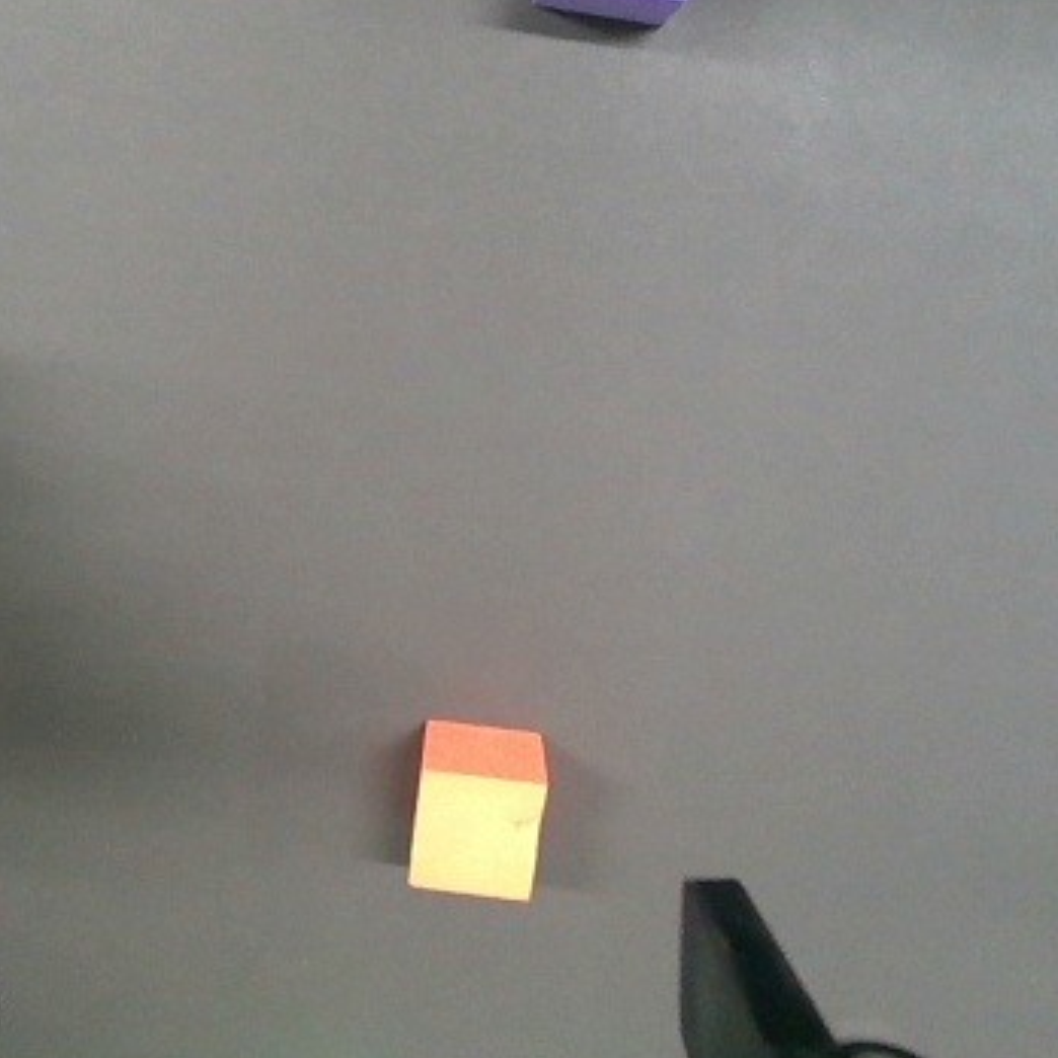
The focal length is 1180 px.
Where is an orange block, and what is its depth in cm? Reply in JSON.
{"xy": [481, 788], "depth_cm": 55.5}
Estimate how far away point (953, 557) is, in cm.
57.7
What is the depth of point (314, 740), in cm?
61.9
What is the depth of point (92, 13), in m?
0.549
